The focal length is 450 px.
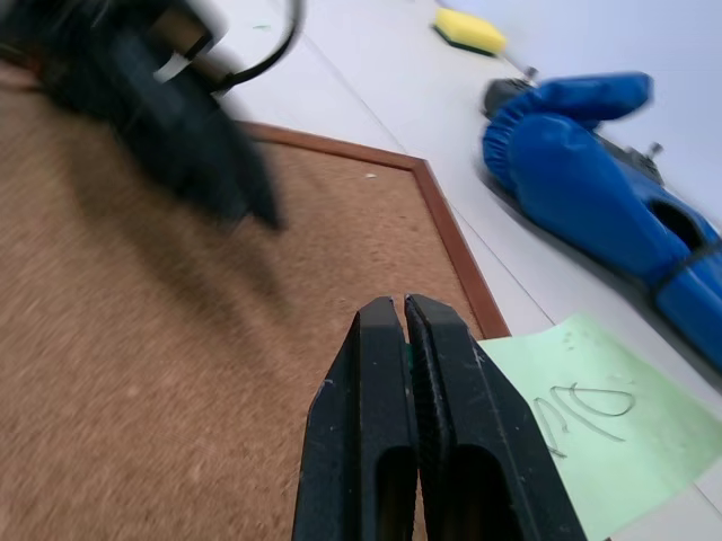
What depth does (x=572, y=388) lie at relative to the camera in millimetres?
228

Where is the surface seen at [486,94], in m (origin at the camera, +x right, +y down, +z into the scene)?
(0.150, -0.202, 0.506)

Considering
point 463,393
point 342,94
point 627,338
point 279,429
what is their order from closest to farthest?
point 463,393
point 279,429
point 627,338
point 342,94

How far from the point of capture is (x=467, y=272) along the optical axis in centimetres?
26.5

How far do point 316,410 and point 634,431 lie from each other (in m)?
0.24

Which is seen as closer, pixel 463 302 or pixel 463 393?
pixel 463 393

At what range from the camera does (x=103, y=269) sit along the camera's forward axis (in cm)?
17.5

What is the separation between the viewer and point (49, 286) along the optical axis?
0.530 ft

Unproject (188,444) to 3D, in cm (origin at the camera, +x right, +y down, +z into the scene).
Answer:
(-5.4, 5.7, 14.4)

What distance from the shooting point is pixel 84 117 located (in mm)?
232

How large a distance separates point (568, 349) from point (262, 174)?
0.21 meters

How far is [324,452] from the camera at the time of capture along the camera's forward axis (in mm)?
60

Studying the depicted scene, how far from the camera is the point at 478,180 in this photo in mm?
380

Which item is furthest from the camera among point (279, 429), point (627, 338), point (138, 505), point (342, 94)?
point (342, 94)

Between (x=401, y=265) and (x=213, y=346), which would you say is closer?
(x=213, y=346)

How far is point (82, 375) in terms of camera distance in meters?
0.15

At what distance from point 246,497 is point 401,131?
0.32 meters

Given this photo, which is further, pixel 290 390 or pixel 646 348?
pixel 646 348

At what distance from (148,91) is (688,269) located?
349 mm

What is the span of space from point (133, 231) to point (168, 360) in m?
0.07

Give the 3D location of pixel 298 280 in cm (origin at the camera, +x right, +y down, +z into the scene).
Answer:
(-2.7, 0.5, 21.1)

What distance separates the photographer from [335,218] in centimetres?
25.5
